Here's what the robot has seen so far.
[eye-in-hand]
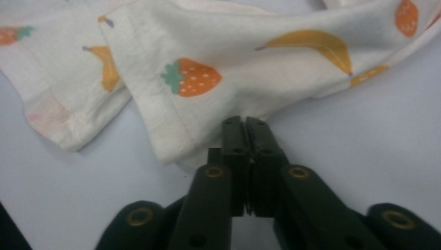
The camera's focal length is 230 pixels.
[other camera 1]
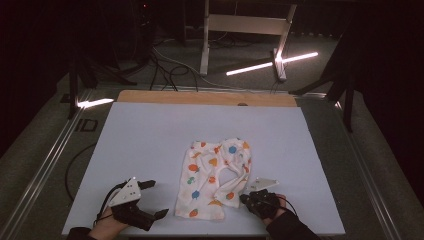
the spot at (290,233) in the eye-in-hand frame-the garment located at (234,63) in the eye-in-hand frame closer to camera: the spot at (290,233) in the eye-in-hand frame
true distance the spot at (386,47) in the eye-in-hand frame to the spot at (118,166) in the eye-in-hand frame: 0.14 meters
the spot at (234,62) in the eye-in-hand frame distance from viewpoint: 0.09 meters
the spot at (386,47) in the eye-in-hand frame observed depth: 0.10 meters
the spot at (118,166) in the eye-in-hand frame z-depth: 0.11 meters
